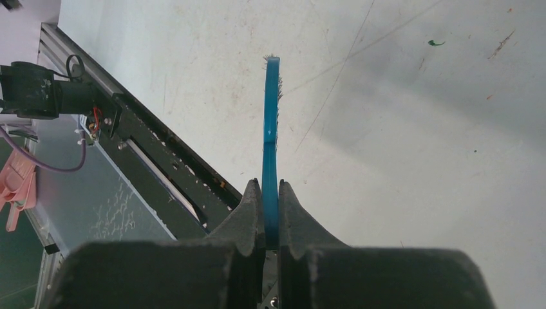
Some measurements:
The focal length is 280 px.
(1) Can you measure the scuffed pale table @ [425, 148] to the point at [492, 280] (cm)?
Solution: 12
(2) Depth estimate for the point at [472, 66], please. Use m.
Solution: 0.23
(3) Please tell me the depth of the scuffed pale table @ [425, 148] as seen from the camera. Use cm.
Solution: 25
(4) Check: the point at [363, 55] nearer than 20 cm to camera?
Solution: nope
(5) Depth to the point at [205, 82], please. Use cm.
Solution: 39
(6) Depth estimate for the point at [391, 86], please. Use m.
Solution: 0.26
